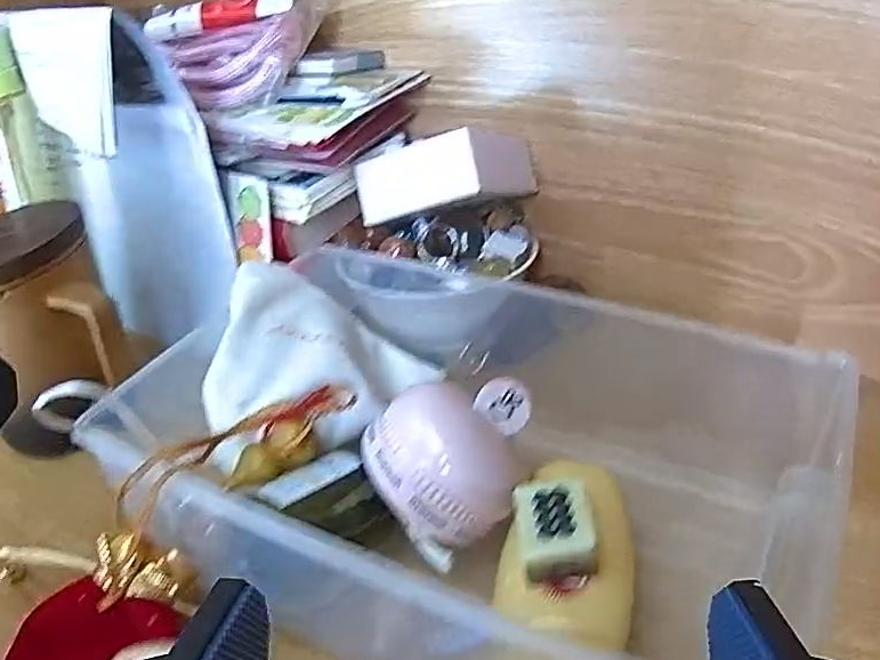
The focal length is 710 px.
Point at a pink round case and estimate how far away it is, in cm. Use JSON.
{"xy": [438, 459], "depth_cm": 24.1}
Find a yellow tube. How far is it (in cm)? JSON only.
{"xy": [575, 579], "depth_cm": 23.1}
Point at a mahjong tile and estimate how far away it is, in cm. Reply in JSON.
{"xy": [552, 516], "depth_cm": 23.3}
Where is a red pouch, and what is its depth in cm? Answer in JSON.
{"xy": [62, 648], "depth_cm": 22.0}
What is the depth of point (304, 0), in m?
0.341
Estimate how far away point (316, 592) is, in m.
0.206
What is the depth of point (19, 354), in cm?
28.6
